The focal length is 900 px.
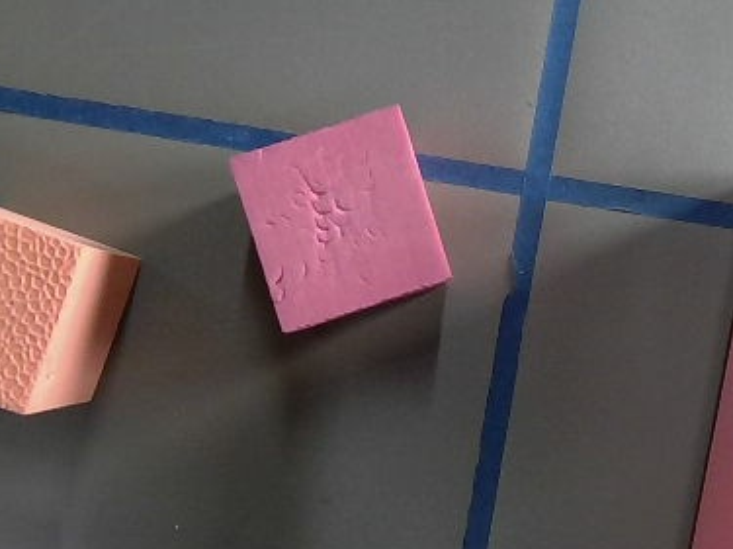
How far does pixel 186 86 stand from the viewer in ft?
1.208

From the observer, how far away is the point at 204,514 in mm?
360

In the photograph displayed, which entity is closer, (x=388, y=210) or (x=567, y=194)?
(x=388, y=210)

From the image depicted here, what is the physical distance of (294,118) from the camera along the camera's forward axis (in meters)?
0.365

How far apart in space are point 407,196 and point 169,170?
0.113 m

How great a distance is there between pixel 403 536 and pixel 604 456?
0.284 feet

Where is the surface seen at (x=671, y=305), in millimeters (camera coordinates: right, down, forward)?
(121, 12, 353)

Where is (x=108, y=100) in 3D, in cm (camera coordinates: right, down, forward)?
(-10.1, -6.8, 37.0)

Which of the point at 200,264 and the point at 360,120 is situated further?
the point at 200,264

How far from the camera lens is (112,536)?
1.189 feet

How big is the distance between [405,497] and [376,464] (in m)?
0.018

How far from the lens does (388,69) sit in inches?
14.31

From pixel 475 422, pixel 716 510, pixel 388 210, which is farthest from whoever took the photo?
pixel 475 422

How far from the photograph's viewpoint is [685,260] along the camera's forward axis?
0.353 meters

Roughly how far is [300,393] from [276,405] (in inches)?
0.41

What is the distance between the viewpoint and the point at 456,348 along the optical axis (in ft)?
1.171

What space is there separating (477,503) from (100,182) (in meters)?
0.197

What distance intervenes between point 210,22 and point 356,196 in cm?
11.4

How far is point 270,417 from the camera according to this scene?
14.19 inches

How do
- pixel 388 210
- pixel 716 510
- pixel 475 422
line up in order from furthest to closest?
pixel 475 422 → pixel 716 510 → pixel 388 210

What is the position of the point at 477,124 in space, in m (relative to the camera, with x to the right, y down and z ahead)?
(0.044, -0.059, 0.360)

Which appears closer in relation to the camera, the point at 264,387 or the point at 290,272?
the point at 290,272

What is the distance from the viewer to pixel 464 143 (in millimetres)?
360
